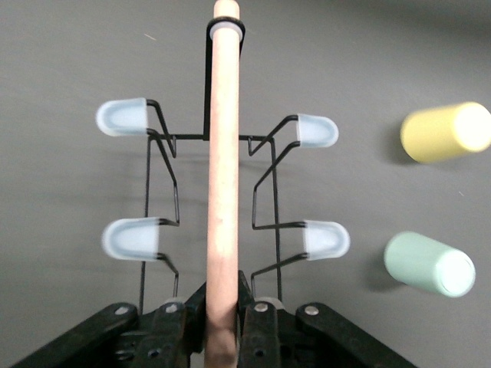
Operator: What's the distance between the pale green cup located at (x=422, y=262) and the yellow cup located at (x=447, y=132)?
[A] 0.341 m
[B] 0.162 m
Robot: B
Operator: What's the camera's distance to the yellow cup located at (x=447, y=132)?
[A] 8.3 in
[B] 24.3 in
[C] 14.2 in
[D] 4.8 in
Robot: C
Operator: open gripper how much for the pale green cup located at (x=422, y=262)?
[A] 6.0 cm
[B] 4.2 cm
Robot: A
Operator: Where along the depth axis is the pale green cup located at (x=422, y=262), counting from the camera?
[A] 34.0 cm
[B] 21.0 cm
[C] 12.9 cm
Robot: A
